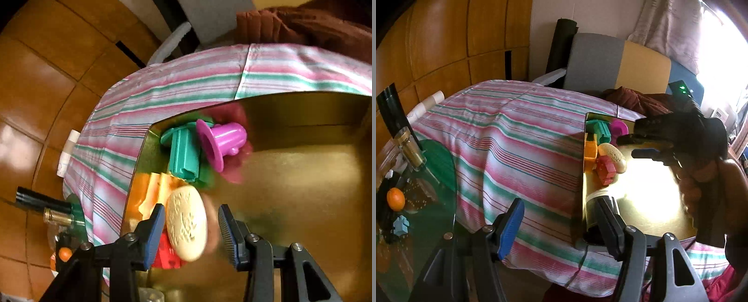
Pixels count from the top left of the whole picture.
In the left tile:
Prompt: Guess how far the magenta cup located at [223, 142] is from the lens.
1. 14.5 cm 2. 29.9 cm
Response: 1.

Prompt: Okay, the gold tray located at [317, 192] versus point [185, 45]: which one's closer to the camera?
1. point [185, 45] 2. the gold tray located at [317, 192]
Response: 2.

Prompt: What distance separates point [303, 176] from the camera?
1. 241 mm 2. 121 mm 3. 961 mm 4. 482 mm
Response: 2.

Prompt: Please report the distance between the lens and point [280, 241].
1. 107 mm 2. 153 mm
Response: 1.

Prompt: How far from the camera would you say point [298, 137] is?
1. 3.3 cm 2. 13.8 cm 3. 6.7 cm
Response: 2.

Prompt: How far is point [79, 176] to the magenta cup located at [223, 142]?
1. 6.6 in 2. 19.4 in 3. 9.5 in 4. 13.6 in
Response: 2.

